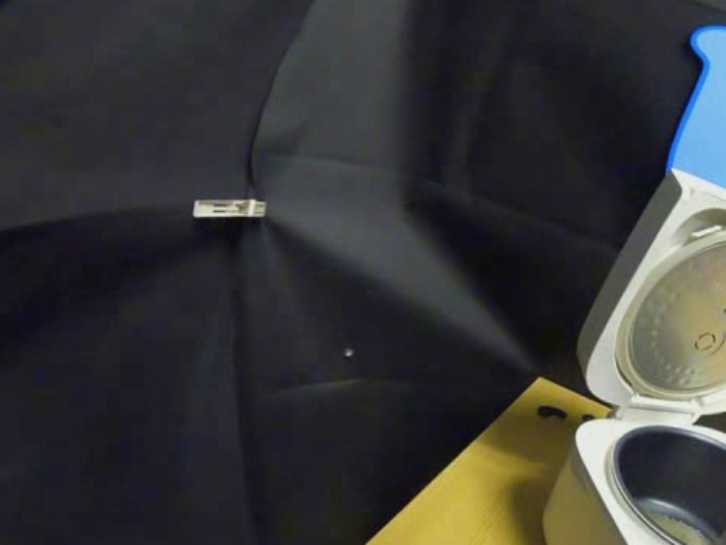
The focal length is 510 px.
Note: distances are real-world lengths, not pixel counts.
### From the spot at pixel (650,394), how far is the spot at pixel (469,285)? Round it.
0.35 m

### How far from the camera would you say the spot at pixel (647,372) is? Round it.
0.38 m

### What's the depth to the spot at pixel (438,229)? Round it.
0.69 m

### Say the depth of the spot at pixel (650,394). Round it.
0.39 m

